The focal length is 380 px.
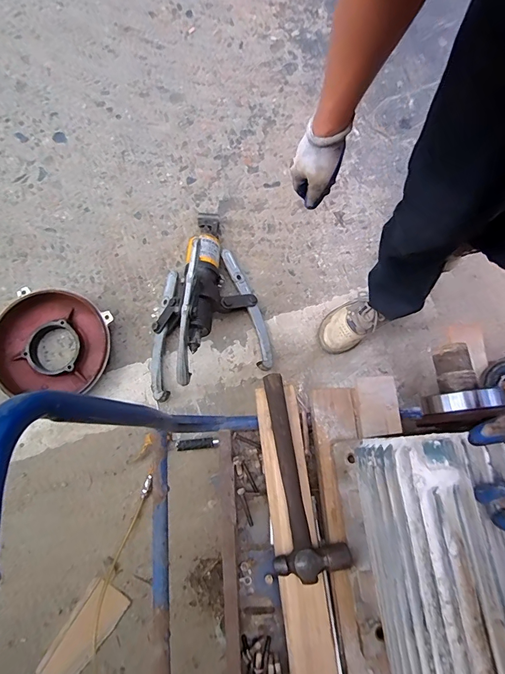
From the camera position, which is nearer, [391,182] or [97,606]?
[97,606]

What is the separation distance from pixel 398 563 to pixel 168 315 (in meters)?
0.763

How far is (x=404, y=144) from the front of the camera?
119.8 cm

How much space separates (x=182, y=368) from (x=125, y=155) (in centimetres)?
70.1

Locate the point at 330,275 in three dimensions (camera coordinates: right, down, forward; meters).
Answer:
(0.238, -0.186, 1.150)

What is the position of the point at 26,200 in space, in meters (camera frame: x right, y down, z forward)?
(-0.636, -0.383, 1.064)

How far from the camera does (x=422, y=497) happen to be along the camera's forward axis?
1.466ft

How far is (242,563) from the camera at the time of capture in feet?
2.329

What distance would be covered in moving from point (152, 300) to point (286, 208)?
1.631 feet

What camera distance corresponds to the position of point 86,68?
3.807 ft

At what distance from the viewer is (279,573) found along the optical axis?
648 mm

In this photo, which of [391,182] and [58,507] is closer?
[58,507]

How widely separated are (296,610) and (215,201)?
1.040m

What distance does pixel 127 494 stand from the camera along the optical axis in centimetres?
94.0

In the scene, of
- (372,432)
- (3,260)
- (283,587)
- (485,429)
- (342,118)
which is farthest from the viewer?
(3,260)

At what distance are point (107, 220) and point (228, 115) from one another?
1.697ft

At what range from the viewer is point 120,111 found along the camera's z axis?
3.822ft

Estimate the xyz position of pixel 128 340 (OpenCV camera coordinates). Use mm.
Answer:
(-342, 10, 1040)

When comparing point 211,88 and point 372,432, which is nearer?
point 372,432

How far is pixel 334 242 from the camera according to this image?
116.1cm

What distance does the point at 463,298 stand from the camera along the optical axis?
1120mm

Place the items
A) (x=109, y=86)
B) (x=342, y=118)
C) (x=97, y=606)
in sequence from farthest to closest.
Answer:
(x=109, y=86) > (x=97, y=606) > (x=342, y=118)

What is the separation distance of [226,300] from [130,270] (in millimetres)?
302
